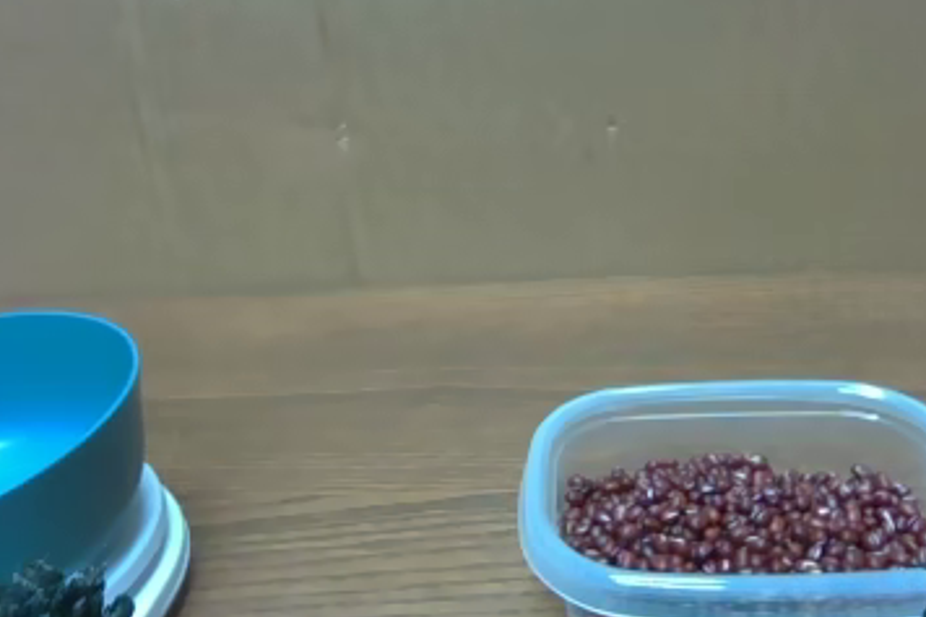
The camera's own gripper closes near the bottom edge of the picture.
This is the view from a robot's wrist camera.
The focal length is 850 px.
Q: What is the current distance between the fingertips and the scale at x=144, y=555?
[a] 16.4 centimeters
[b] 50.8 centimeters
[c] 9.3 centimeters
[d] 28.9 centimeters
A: d
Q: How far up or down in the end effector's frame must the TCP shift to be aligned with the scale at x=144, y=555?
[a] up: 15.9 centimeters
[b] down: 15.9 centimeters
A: b
